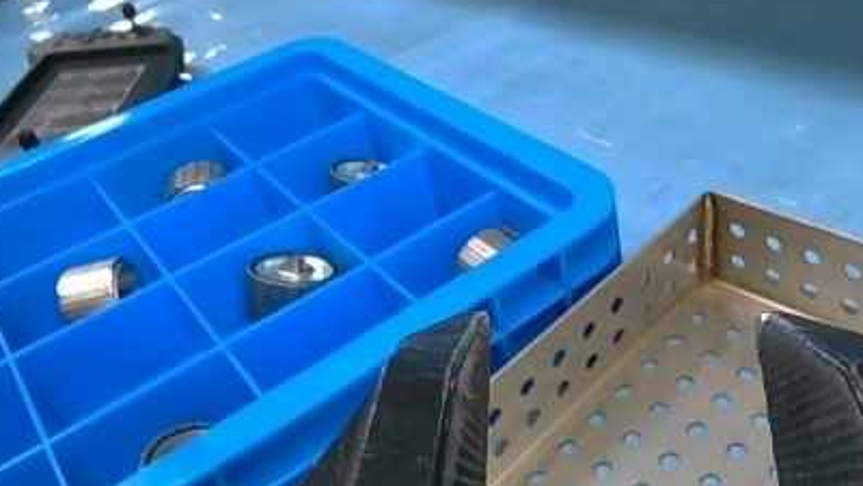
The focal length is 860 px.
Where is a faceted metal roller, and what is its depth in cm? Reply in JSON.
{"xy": [281, 275], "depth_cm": 30.5}
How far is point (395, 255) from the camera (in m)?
0.30
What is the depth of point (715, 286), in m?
0.31
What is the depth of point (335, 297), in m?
0.29
